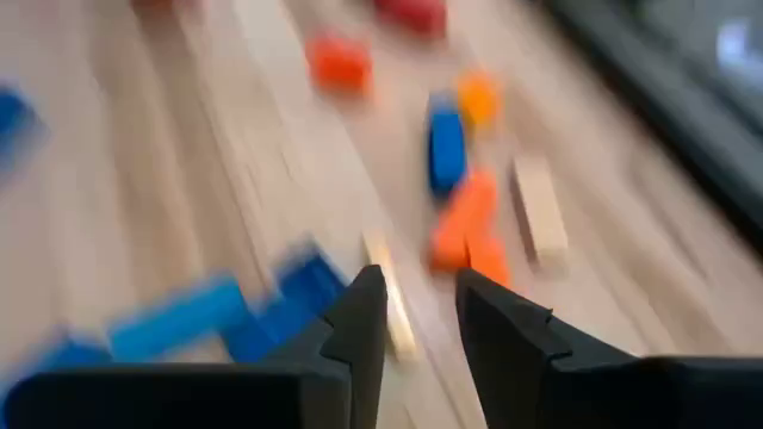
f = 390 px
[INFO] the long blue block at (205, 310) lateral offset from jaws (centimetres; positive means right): -12.0
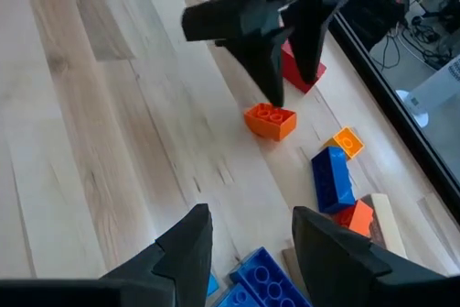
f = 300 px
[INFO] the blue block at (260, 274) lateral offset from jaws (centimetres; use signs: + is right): 1.7
